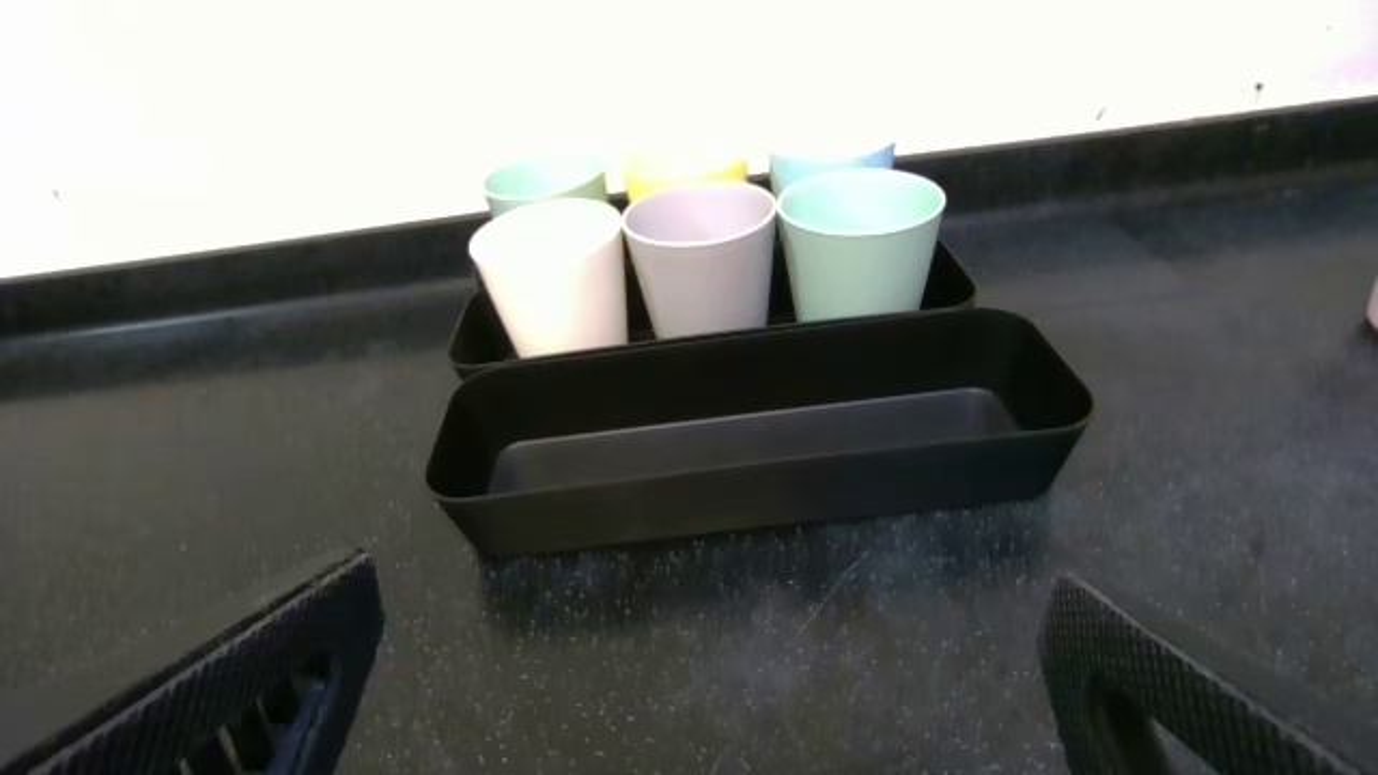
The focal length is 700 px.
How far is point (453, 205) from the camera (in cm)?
50.1
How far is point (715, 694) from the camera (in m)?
0.238
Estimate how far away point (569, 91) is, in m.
0.457
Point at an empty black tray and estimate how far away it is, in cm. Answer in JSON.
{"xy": [754, 440], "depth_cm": 33.7}
